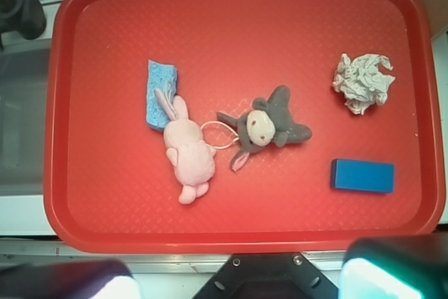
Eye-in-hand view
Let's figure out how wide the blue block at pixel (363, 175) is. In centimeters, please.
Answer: Around 3.1 centimeters across.
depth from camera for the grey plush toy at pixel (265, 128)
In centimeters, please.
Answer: I'd say 25.4 centimeters.
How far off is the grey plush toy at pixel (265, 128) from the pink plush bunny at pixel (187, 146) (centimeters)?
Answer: Looks like 7.3 centimeters.
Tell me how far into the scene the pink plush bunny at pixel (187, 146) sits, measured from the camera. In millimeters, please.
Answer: It's roughly 254 millimeters from the lens.
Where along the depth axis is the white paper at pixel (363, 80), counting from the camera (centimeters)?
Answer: The white paper at pixel (363, 80) sits about 25.9 centimeters away.
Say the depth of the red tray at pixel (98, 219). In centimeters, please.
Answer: That's 28.3 centimeters.
